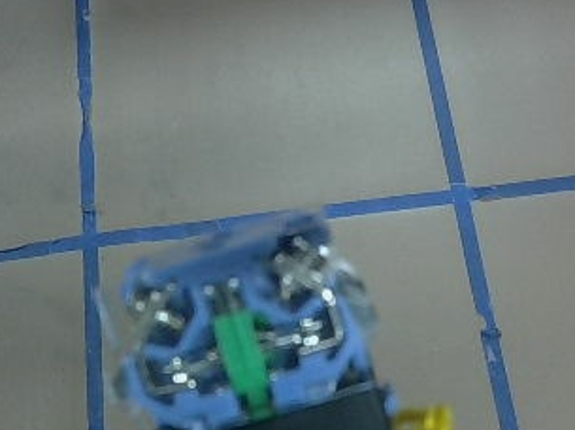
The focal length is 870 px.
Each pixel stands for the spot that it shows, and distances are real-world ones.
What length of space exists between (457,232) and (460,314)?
54 mm

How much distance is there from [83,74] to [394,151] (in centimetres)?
22.8

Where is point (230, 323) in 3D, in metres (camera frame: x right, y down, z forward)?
(-0.007, 0.014, 0.113)

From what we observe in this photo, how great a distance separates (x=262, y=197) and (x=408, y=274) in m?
0.108

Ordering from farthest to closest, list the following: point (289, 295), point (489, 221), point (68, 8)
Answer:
1. point (68, 8)
2. point (489, 221)
3. point (289, 295)

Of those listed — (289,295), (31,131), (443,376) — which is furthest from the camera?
(31,131)

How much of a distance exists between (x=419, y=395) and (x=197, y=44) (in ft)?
0.960

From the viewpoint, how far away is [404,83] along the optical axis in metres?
0.603

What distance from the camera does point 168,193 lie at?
1.903 feet

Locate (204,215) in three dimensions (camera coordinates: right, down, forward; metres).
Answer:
(-0.055, 0.001, 0.572)

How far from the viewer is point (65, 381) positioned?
531 mm

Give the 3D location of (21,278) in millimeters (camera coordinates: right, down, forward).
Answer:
(-173, 41, 561)

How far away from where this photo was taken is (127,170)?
589 millimetres

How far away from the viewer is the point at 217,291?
0.116 metres

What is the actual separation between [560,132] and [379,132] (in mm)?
118

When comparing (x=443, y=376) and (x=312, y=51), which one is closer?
(x=443, y=376)

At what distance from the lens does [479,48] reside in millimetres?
612

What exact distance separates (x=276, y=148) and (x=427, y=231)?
116 mm

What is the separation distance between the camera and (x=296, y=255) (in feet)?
0.384

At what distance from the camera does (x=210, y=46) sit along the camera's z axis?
626mm

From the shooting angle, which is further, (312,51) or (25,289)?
(312,51)

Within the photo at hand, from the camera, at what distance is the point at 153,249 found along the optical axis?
56.3cm
